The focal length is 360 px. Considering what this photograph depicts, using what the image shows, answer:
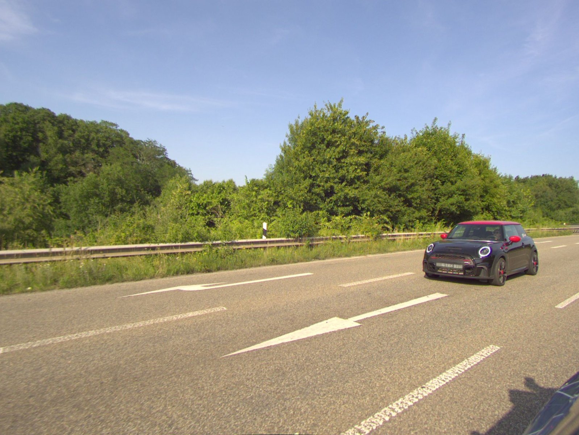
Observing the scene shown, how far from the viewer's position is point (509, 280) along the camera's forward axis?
8694 mm

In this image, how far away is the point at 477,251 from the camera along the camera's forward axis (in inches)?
321

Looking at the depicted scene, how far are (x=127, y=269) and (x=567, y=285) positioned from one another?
10.1 meters

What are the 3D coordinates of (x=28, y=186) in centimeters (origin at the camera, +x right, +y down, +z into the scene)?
(-2938, -336, 3952)

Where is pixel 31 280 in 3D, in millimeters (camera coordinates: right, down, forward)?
(-5381, 1269, 7367)

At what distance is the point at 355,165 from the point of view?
20037mm

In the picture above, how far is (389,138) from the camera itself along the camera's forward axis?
75.3ft

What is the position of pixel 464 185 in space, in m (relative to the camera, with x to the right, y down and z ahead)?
(11.77, -2.08, 24.45)

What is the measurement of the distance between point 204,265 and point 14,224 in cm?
3887

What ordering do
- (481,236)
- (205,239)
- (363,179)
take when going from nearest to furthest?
1. (481,236)
2. (205,239)
3. (363,179)

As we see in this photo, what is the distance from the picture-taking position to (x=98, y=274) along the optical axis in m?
8.13

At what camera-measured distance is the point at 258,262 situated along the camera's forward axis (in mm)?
11002

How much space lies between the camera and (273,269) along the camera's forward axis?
10.3m

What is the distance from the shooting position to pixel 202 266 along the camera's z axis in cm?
982

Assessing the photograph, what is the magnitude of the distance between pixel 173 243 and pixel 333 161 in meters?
12.0

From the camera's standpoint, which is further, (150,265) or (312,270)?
(312,270)

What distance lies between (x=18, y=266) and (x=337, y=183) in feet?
51.2

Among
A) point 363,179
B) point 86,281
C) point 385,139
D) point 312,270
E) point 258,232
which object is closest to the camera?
point 86,281

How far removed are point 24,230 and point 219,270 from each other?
39676 mm

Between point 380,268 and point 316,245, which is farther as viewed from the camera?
point 316,245

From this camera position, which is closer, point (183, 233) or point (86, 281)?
point (86, 281)

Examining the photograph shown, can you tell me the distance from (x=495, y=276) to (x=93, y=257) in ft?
30.1

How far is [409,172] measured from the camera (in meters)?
21.0
